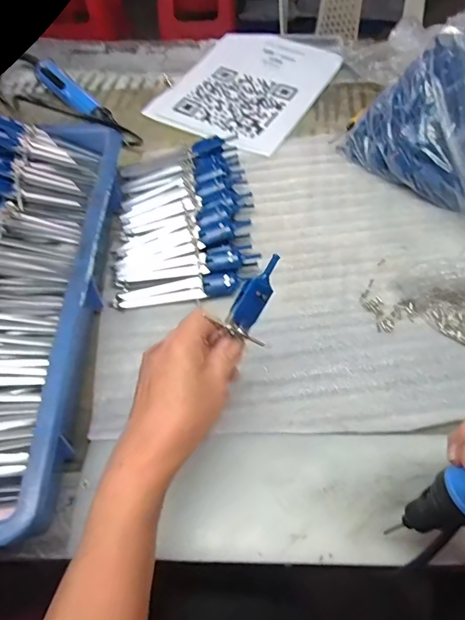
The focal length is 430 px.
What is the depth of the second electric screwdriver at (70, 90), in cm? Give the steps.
Opposite edges: (41, 60), (112, 122)
Physical size parallel to the image plane ≈ 13.8 cm
Size in the image = sqrt((112 - 41)^2 + (122 - 60)^2) = 94 px
Distance from the camera = focal length * physical size / size in the image = 430 * 13.8 / 94 = 63.1 cm
